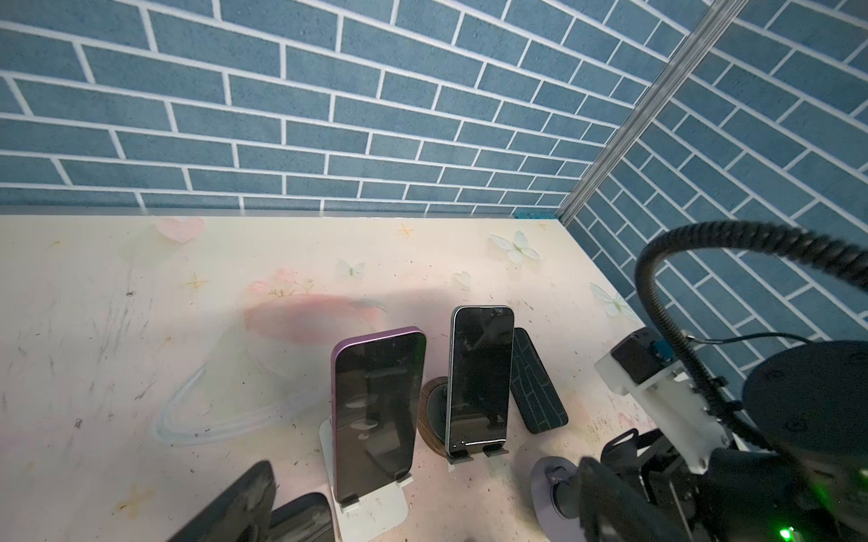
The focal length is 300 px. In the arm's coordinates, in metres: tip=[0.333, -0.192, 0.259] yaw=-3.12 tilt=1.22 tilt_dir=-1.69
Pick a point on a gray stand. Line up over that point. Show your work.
Gray stand: at (540, 488)
Going straight down, the gripper lands at: (330, 539)
Gap right in the image ≈ 0.209 m
Gap up in the image ≈ 0.040 m
Image right, in the arm's axes = (cos(yaw), sin(yaw)) = (cos(-3.12), sin(-3.12)) = (-1.000, -0.022)
Image up, in the arm's axes = (-sin(yaw), cos(yaw)) = (0.022, -1.000)
Move = gap right × image right + gap up × image up = 0.209 × (-1.000, -0.022) + 0.040 × (0.022, -1.000) = (-0.208, -0.045) m
Goal = tip + move = (0.333, -0.192) + (-0.208, -0.045) = (0.125, -0.237) m
Distance to move = √((-0.208)² + (-0.045)²) = 0.213 m
Lined up already (within 0.02 m)? 0.213 ≥ 0.02, so no
